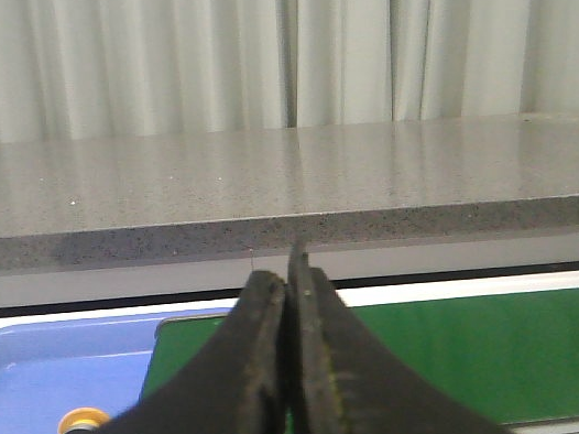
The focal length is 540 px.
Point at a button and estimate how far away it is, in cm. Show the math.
Location: (83, 421)
Edge pixels: (58, 426), (104, 412)
Span in the image = √((104 − 58)² + (426 − 412)²) = 48 px
True span ≈ 3.3 cm
Depth = focal length × true span ÷ span in the image = 540 × 3.3 ÷ 48 = 37.1 cm
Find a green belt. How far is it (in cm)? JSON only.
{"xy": [483, 347], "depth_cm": 37.9}
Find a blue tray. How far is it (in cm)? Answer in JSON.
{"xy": [11, 380], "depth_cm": 48.4}
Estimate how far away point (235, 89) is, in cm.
118.1
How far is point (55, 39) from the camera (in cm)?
112.4
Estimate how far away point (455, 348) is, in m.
0.380
